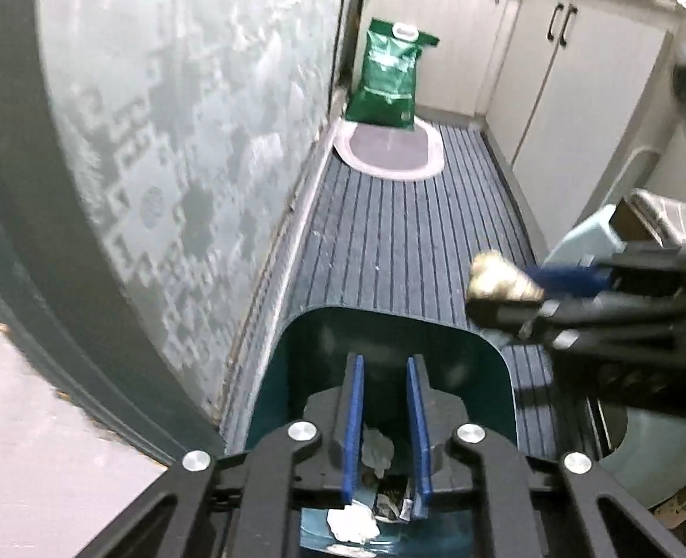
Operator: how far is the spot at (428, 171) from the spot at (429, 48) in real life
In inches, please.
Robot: 21.9 in
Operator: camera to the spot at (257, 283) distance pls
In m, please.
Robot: 0.530 m
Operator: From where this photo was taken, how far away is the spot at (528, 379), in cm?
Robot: 60.3 cm
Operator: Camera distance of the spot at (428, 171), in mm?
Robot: 1067 mm
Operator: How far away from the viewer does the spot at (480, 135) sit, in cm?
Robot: 135.0 cm
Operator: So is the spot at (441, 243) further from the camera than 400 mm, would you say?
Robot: Yep
